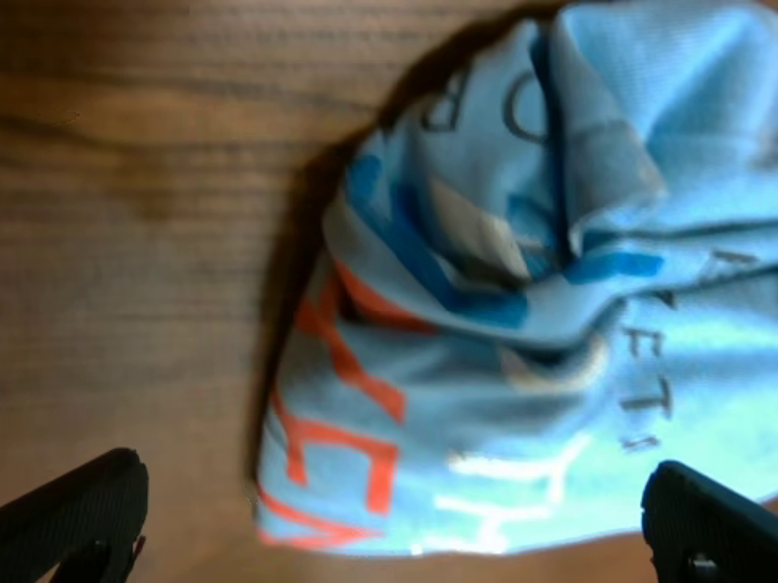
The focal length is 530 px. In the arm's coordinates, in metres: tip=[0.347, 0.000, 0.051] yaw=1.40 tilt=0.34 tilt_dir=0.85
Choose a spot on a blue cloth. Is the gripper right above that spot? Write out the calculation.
Blue cloth: pixel (611, 298)
Going straight down, the gripper lands at: (360, 378)
Offset right in the image ≈ 0.056 m
Offset up in the image ≈ 0.015 m
Image right, in the arm's axes = (cos(yaw), sin(yaw)) = (cos(1.40), sin(1.40)) = (0.170, 0.985)
Image up, in the arm's axes = (-sin(yaw), cos(yaw)) = (-0.985, 0.170)
Move = offset right × image right + offset up × image up = 0.056 × (0.170, 0.985) + 0.015 × (-0.985, 0.170) = (-0.005, 0.058) m
New position = tip + move = (0.347, 0.000) + (-0.005, 0.058) = (0.342, 0.058) m
Length of the move = √((-0.005)² + 0.058²) = 0.058 m
Lined up (within 0.02 m)? 0.058 ≥ 0.02, so no
